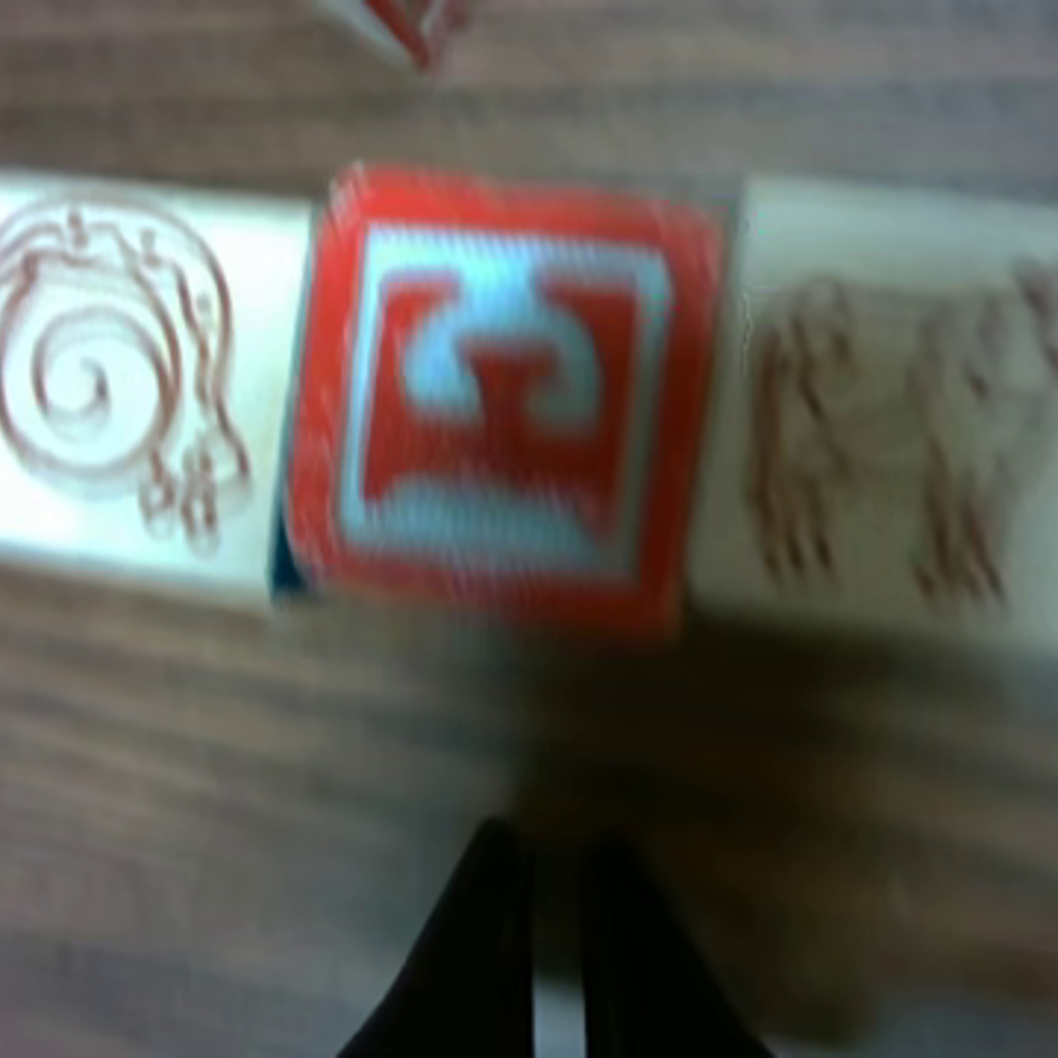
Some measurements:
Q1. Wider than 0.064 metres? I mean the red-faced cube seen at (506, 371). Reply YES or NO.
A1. NO.

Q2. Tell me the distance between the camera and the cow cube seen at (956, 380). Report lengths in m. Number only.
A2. 0.063

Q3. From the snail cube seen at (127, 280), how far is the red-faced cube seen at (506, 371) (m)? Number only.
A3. 0.031

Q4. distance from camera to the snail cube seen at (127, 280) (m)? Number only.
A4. 0.072

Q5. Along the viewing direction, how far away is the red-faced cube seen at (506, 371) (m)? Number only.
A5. 0.068

